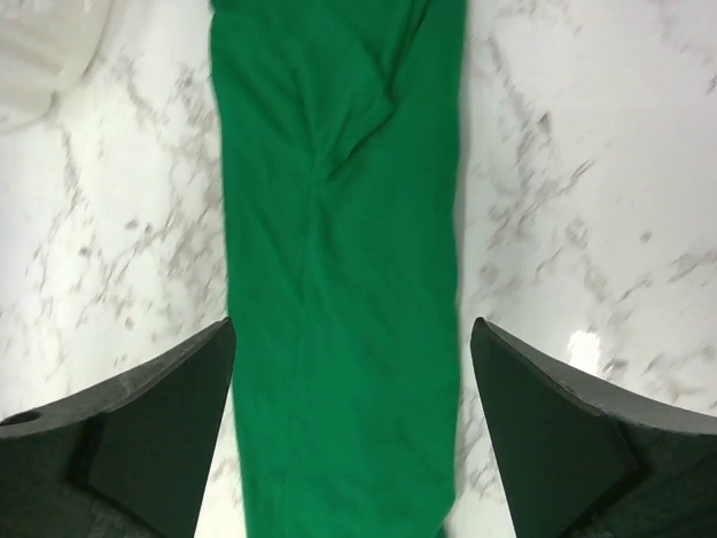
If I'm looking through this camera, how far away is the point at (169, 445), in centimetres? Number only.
9.8

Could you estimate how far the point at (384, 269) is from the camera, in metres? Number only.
0.327

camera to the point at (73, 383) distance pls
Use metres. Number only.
0.436

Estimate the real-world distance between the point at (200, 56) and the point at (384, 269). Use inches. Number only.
10.0

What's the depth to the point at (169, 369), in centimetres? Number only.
10.1

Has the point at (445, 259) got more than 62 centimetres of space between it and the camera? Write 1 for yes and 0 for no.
0

